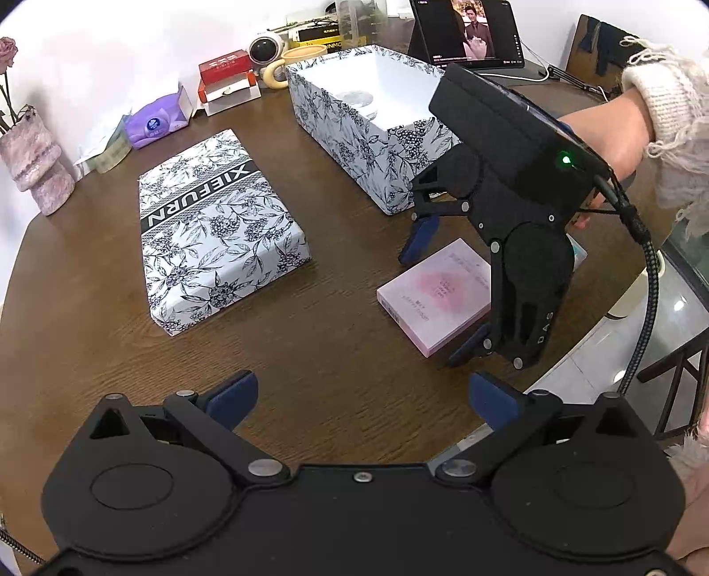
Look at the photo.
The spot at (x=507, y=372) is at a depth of 0.233 metres.
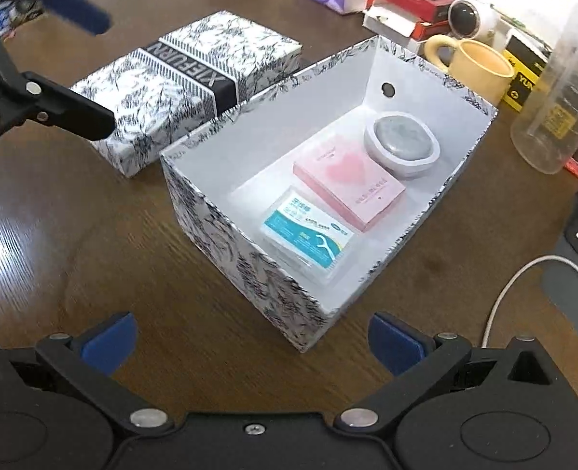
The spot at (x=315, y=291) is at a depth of 0.280 metres.
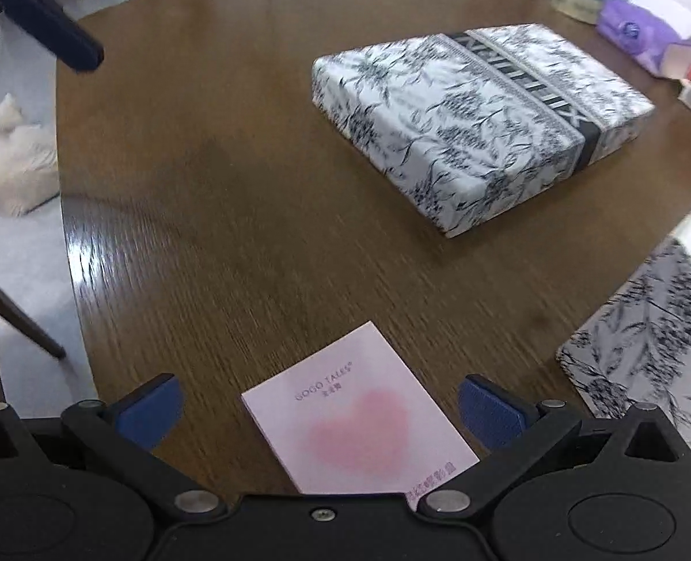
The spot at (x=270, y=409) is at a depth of 0.156 metres.
